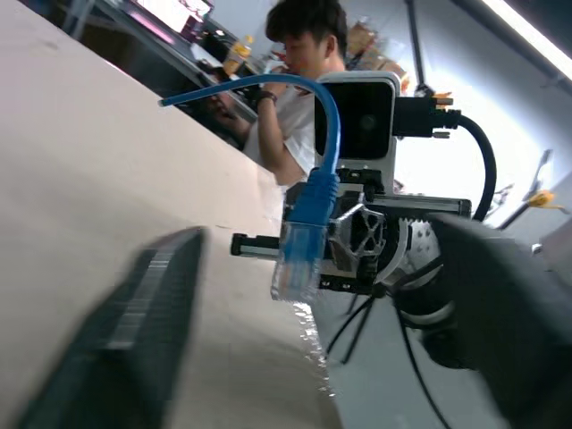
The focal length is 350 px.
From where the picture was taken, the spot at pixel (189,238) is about 9 centimetres away.
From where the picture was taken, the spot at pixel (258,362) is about 24 centimetres away.
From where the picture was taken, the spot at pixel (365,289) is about 16 centimetres away.
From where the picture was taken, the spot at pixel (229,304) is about 28 centimetres away.
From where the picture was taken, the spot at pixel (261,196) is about 54 centimetres away.
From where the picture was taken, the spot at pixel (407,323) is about 32 centimetres away.
